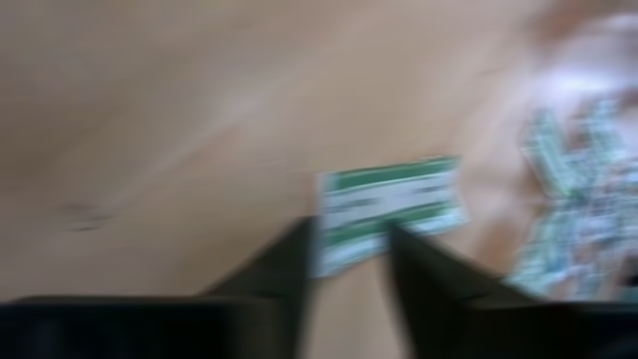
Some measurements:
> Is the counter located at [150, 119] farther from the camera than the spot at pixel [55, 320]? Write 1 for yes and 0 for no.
1
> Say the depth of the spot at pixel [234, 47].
6.8 centimeters
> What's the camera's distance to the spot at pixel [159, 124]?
6.3 centimeters
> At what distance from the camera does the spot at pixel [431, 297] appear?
7.1 centimeters
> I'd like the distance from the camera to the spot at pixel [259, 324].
4.5 centimeters
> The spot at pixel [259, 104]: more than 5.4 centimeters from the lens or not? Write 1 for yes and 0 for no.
1
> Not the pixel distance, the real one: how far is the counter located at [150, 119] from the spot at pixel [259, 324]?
4.4 centimeters
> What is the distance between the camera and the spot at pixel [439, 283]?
6.7 centimeters
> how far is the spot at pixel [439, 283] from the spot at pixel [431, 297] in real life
0.6 centimeters
